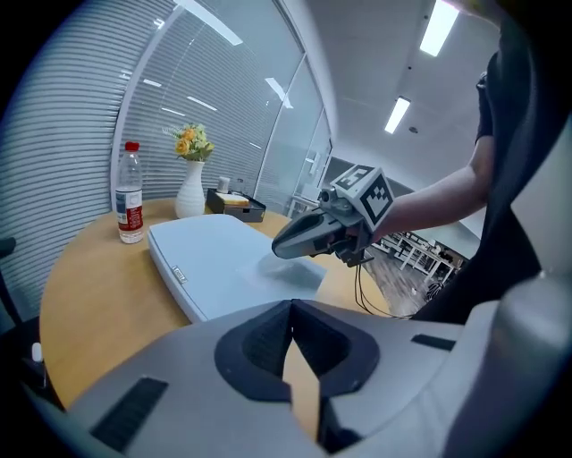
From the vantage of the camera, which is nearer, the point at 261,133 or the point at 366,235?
the point at 366,235

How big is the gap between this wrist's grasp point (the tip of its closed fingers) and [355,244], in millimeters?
129

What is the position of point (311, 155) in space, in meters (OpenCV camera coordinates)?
(0.418, -1.331, 2.192)

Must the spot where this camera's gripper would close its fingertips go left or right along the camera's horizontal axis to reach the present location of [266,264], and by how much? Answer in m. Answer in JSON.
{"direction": "left", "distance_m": 0.047}

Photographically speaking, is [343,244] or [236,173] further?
[236,173]

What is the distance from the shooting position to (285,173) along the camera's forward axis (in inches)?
65.37

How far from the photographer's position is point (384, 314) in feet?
0.887

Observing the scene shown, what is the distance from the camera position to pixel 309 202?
2.082 m

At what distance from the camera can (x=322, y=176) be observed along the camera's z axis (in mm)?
3669

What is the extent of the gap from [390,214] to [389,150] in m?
4.237

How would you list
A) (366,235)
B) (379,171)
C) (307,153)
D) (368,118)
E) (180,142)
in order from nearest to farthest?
(379,171) → (366,235) → (180,142) → (307,153) → (368,118)

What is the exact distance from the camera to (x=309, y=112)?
56.89 inches

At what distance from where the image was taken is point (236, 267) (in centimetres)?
21.1

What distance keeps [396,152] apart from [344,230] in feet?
14.319

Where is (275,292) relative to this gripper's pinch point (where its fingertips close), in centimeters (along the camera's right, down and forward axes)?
(-2.6, 4.0, 7.9)

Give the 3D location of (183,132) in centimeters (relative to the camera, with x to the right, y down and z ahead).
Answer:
(-27.1, -25.3, 25.2)

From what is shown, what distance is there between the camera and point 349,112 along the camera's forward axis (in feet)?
7.894

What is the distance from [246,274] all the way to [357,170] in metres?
0.241

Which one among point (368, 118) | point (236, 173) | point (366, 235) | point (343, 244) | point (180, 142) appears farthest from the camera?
point (368, 118)

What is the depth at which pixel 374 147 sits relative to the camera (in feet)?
9.753

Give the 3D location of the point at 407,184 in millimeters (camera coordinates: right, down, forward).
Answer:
(3302, -1258, 2906)

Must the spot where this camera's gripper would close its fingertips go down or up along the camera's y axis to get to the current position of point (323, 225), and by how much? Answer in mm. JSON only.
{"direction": "up", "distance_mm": 59}

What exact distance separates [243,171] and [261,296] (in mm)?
1063

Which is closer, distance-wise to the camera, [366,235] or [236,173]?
[366,235]

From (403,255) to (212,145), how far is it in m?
5.239

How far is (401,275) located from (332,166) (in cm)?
344.6

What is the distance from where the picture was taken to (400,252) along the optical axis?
3.572 meters
